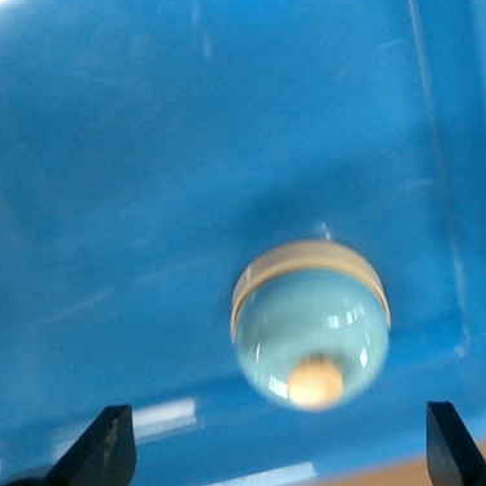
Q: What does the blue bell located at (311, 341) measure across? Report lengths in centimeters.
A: roughly 6.2 centimeters
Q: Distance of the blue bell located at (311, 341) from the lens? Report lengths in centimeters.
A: roughly 17.4 centimeters
